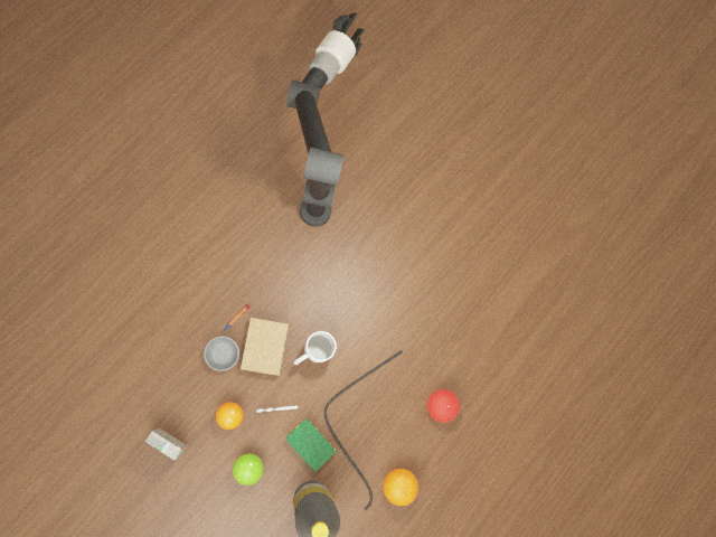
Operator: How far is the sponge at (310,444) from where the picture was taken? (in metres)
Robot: 1.43 metres
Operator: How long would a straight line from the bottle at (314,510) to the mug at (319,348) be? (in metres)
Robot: 0.41 metres
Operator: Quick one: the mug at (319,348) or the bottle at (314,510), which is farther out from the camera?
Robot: the mug
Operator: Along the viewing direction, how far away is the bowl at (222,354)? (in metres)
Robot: 1.46 metres
